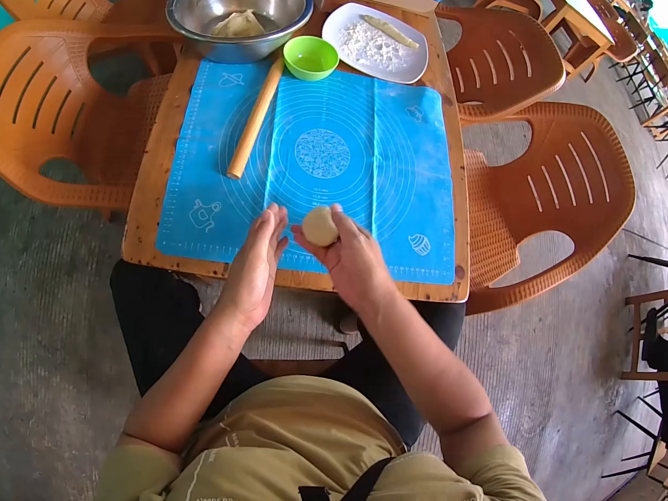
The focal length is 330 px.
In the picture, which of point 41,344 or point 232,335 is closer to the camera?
point 232,335

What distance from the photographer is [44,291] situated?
2.814 feet

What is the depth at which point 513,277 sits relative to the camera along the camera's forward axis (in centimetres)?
132.8

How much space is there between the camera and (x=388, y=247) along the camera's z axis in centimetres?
53.6

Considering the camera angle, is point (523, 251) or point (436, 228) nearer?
point (436, 228)

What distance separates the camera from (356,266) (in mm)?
385

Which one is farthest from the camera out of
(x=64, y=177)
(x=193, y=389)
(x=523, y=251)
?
(x=523, y=251)

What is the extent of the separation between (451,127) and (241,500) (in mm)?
694

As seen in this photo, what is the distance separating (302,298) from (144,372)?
649 mm

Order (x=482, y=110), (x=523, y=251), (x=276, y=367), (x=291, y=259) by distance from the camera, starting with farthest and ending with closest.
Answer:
(x=523, y=251) > (x=482, y=110) > (x=276, y=367) > (x=291, y=259)

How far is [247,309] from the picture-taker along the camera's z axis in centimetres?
34.2

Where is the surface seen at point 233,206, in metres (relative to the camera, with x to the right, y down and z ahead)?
(-0.153, -0.068, 0.484)

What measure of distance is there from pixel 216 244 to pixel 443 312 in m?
0.433

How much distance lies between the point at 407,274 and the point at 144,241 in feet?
1.381

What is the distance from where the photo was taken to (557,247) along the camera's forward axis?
1.398 metres

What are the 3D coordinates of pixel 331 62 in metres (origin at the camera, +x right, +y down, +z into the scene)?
(0.006, -0.347, 0.539)

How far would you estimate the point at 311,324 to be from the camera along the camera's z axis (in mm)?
1075

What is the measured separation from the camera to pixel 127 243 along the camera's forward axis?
43.6 cm

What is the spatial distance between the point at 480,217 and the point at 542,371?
0.925 metres

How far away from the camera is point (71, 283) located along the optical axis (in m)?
0.885

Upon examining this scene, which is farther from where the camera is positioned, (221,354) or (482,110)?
(482,110)

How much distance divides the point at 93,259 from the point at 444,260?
3.575 feet

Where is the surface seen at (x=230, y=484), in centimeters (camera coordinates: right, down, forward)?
(-7.9, 20.0, 21.6)
